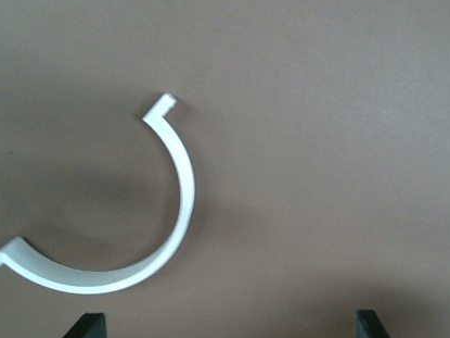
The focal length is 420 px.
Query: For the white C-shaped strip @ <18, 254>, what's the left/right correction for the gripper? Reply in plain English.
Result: The off-center distance of the white C-shaped strip @ <18, 254> from the gripper centerline is 17.5 cm to the left.
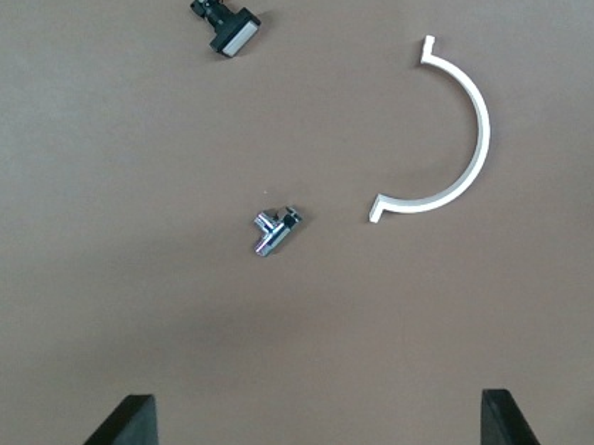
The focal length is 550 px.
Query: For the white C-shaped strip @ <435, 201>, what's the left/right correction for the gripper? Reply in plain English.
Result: The off-center distance of the white C-shaped strip @ <435, 201> from the gripper centerline is 9.0 cm to the right.
